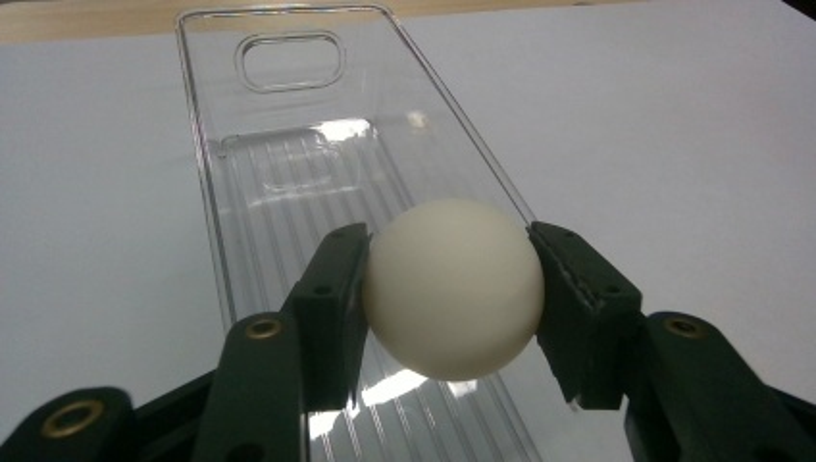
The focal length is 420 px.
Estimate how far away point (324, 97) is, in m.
0.245
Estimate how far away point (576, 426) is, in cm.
17.8
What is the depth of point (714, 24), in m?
0.446
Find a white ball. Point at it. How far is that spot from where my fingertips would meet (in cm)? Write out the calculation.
Where the fingertips would meet: at (443, 259), depth ≈ 11.4 cm
White ball: at (455, 278), depth ≈ 6.8 cm
Forward = object depth - fingertip depth = 6.8 - 11.4 = -4.6 cm
Right of the fingertips ≈ -0.2 cm
Down from the fingertips ≈ 0.0 cm
Total distance = √(forward² + right² + down²) = √((-4.6)² + (-0.2)² + 0.0²) = 4.6 cm
